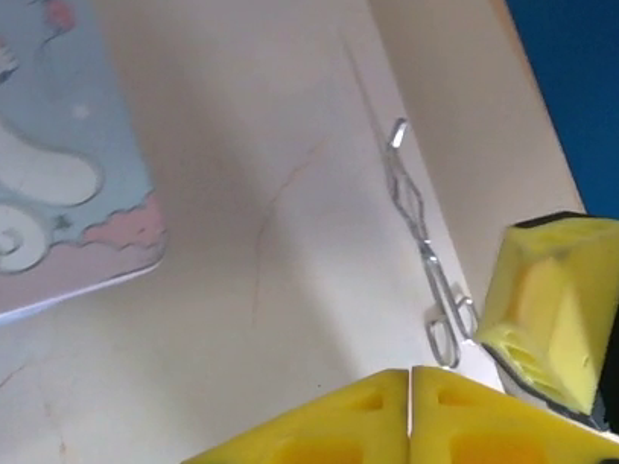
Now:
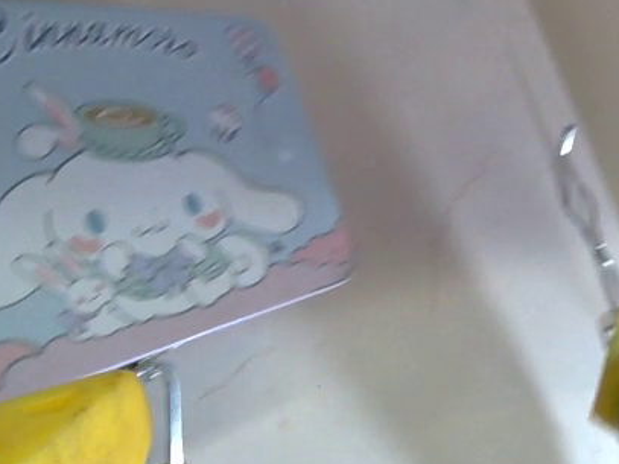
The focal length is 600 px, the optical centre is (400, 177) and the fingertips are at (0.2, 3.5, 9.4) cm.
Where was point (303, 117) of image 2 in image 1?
[106, 68]
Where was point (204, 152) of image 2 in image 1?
out of view
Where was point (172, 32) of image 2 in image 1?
out of view
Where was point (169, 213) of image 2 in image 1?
out of view
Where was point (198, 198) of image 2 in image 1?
out of view
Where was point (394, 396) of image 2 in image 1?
[206, 405]
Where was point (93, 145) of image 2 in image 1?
out of view
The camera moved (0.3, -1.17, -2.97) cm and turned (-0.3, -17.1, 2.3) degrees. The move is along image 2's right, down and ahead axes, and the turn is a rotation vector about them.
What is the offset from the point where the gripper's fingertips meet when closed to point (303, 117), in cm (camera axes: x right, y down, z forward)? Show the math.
Same point in image 1: (106, 68)
Lens distortion: small
Corrected for the turn = (106, 68) rotated by (0.3, 17.1, -2.3) degrees = (301, 82)
Disparity in y = 82 - 117 = -35 px
Pixels from centre = 82 - 177 = -95 px
Depth = (focal length * move down - pixels from centre * move ahead) / disparity = (600 * (-1.17) - (-95) * (-2.97)) / (-35) = (-702 - 282.15) / (-35) = -984.15 / (-35) = 28.1 cm
Right of the camera = (x - centre x) * depth / focal length = (303 - 400) * 28.1 / 600 = -4.5 cm
Down from the camera = (y - centre y) * depth / focal length = (117 - 177) * 28.1 / 600 = -2.8 cm
From the fingertips = (right, down, depth) - fingertips = (-4.5, -2.8, 28.1) - (0.2, 3.5, 9.4) = (-4.7, -6.3, 18.7) cm
Would the fingertips close on that exact spot? no
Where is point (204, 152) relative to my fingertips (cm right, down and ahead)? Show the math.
Same point in image 1: out of view, so can't triangulate
Depth by eye ~ 23.0 cm
Right of the camera = (x - centre x) * depth / focal length = (204 - 400) * 23.0 / 600 = -7.5 cm
Down from the camera = (y - centre y) * depth / focal length = (152 - 177) * 23.0 / 600 = -1.0 cm
From the fingertips = (right, down, depth) - fingertips = (-7.5, -1.0, 23.0) - (0.2, 3.5, 9.4) = (-7.7, -4.5, 13.6) cm
Would the fingertips close on that exact spot? no
